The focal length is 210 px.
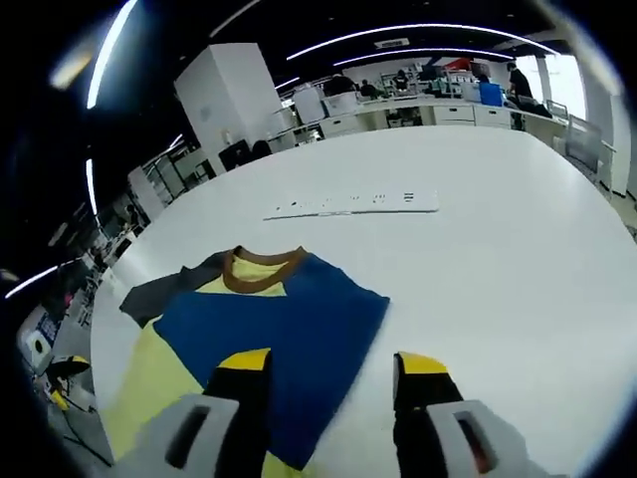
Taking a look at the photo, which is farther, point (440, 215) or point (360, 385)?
point (440, 215)

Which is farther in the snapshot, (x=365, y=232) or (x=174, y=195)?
(x=174, y=195)

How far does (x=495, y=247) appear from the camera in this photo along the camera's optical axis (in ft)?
0.554

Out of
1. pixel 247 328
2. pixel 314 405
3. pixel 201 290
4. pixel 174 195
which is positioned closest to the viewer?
pixel 314 405

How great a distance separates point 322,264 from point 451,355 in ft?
0.493

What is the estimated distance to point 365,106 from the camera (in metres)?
1.983

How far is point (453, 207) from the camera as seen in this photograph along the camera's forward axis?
0.771ft

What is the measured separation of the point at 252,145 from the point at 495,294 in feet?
8.898

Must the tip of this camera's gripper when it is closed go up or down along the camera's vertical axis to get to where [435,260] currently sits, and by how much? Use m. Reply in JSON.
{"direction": "up", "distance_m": 0.051}

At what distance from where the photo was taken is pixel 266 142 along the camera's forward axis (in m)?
2.187

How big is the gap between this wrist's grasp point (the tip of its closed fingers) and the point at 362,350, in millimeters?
22

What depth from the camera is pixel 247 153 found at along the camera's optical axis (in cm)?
218.1

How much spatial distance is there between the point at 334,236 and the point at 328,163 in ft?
1.092

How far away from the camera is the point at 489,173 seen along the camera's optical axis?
27.1 cm

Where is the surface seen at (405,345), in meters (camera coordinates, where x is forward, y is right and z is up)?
(0.138, 0.056, -0.066)

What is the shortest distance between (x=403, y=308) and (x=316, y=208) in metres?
0.227

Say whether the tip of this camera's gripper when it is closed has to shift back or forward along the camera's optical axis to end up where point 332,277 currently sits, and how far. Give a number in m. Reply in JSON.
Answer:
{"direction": "forward", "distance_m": 0.074}

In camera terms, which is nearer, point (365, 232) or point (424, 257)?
point (424, 257)

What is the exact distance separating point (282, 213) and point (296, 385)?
0.294 meters

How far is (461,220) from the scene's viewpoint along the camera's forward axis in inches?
8.41

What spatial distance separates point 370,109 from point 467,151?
190.9 centimetres

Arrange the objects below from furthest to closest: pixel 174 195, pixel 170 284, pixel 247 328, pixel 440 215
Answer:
1. pixel 174 195
2. pixel 170 284
3. pixel 440 215
4. pixel 247 328

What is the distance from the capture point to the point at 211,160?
2460mm

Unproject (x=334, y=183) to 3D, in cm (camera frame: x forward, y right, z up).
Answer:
(39.2, 0.9, 14.0)

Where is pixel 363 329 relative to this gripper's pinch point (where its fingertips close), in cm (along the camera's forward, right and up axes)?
(2.4, 1.4, 0.0)

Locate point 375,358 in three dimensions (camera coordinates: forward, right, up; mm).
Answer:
(138, 33, -75)

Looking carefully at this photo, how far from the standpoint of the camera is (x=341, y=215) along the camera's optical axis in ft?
0.977
